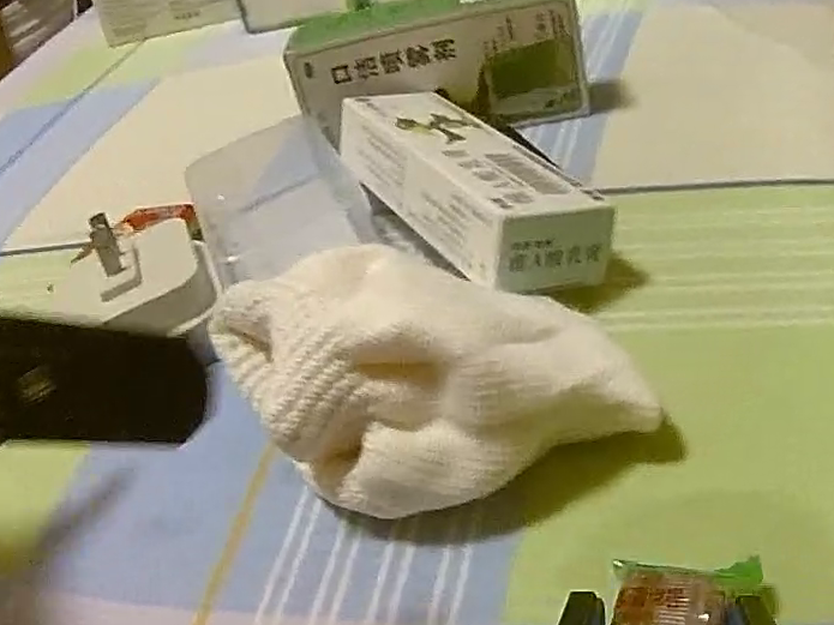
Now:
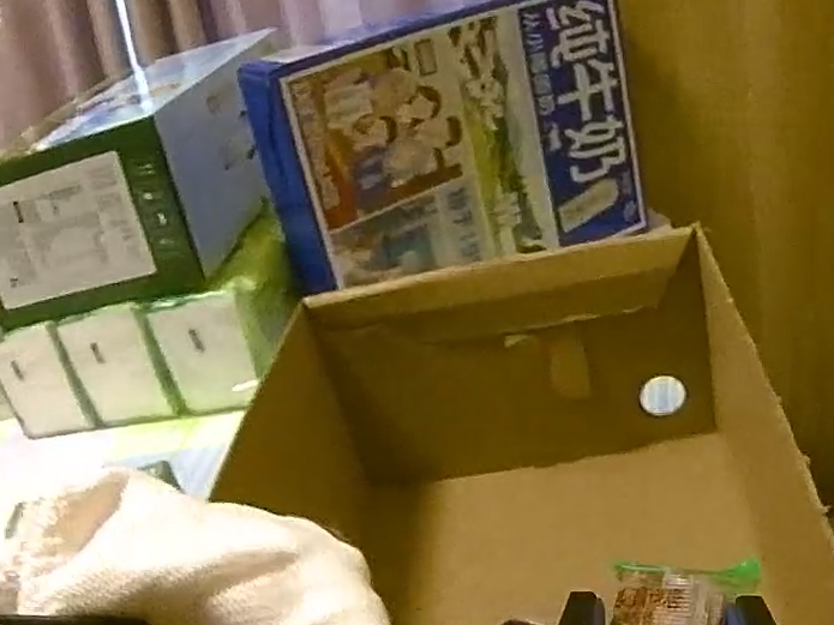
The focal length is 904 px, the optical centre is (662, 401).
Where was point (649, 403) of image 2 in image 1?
out of view
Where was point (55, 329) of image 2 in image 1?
out of view
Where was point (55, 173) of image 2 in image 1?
out of view
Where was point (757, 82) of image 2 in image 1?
out of view
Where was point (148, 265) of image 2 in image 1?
out of view
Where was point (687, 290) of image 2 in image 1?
out of view
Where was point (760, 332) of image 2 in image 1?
out of view
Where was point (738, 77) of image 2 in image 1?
out of view
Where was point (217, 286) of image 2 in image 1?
out of view
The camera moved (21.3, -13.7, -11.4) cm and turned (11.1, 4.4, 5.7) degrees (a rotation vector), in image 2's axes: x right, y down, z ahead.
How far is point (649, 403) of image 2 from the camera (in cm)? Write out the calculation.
Match in image 1: out of view, so can't triangulate
Depth ~ 50.9 cm
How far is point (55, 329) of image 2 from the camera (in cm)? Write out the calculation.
Match in image 1: out of view, so can't triangulate
Depth ~ 56.5 cm
